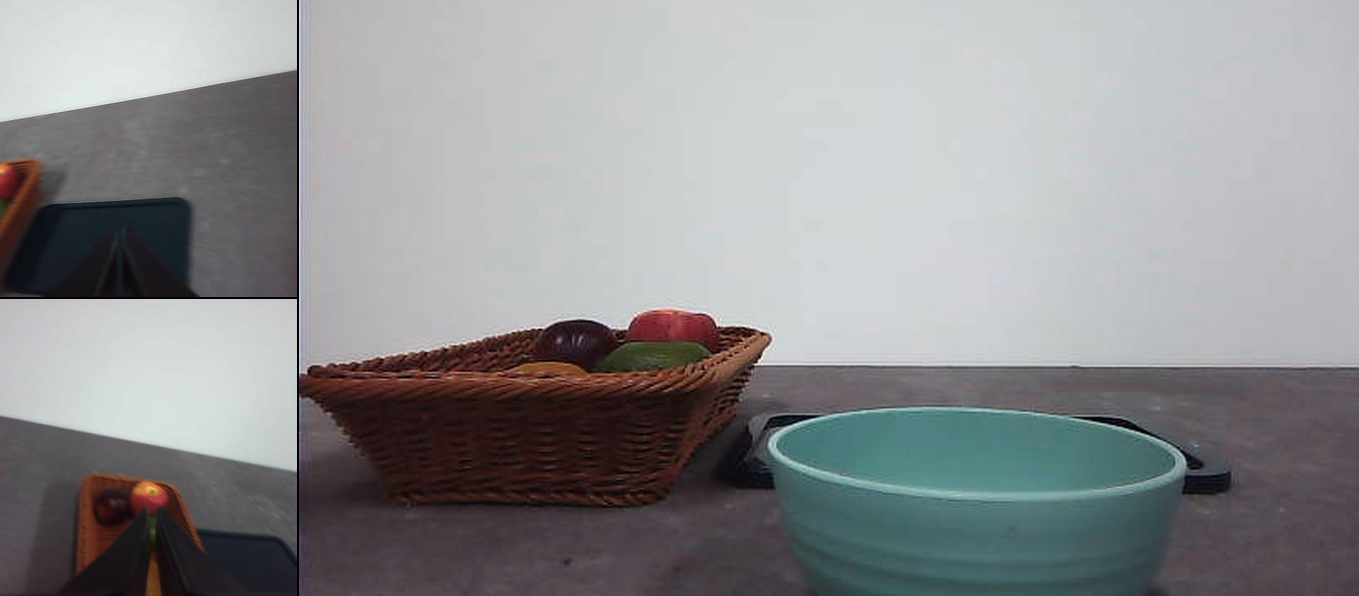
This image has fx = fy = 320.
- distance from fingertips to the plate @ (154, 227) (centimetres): 34
